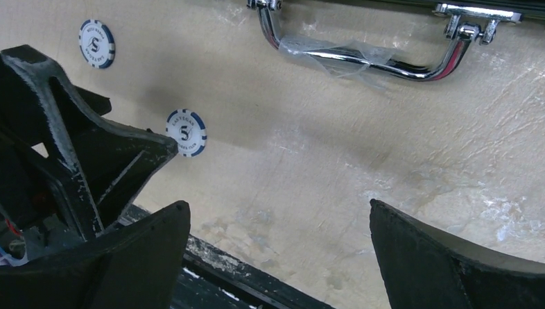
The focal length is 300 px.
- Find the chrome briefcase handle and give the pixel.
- <413, 69>
